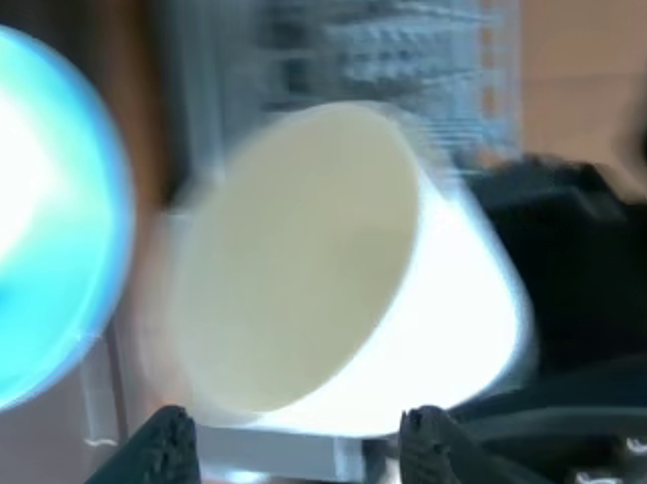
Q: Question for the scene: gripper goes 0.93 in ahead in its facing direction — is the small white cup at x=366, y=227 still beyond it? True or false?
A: true
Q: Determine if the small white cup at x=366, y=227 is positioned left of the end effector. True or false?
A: false
